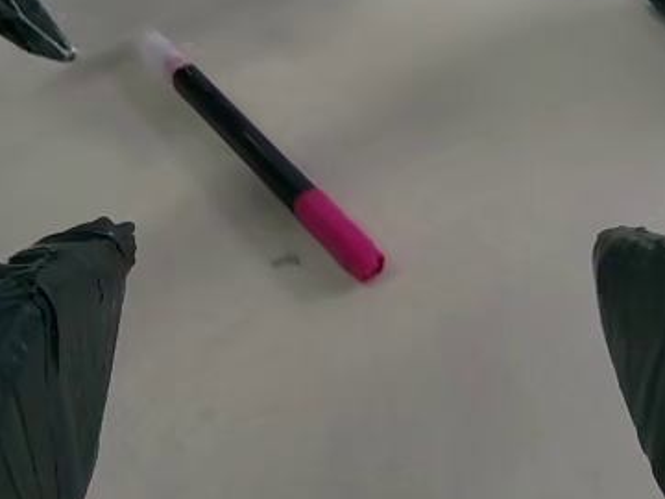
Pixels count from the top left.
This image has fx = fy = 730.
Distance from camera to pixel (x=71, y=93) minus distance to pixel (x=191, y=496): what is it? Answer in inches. About 3.4 inches further away.
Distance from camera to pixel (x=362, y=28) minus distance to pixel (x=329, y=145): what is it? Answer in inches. About 1.4 inches further away.
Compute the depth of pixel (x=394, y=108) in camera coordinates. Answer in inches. About 9.2 inches from the camera.
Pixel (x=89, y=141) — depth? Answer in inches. Roughly 9.0 inches.
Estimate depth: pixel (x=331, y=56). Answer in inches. 9.9 inches or so.
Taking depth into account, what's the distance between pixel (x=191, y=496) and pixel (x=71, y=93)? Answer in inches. They're about 5.9 inches apart.
